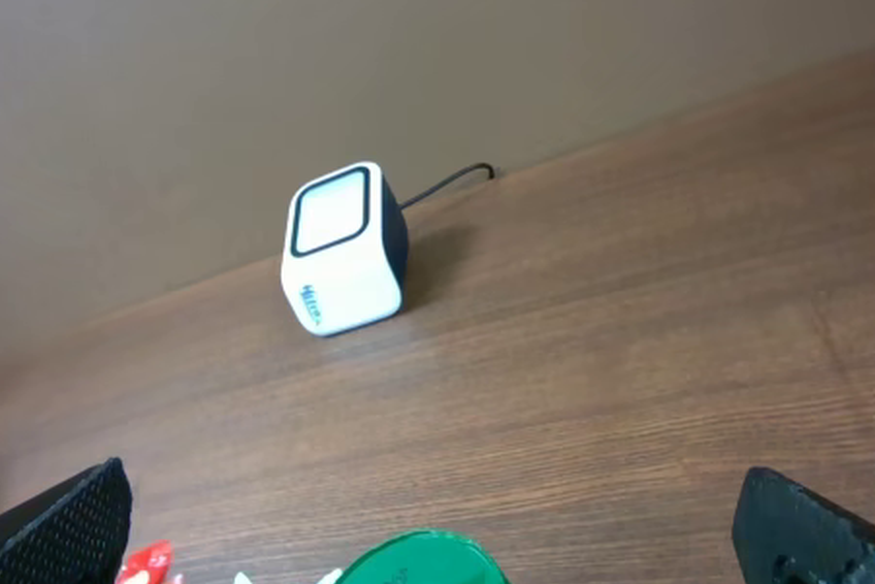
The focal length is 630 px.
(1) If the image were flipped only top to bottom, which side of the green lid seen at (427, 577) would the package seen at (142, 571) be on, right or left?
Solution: left
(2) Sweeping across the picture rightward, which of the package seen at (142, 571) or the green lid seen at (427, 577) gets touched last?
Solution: the green lid
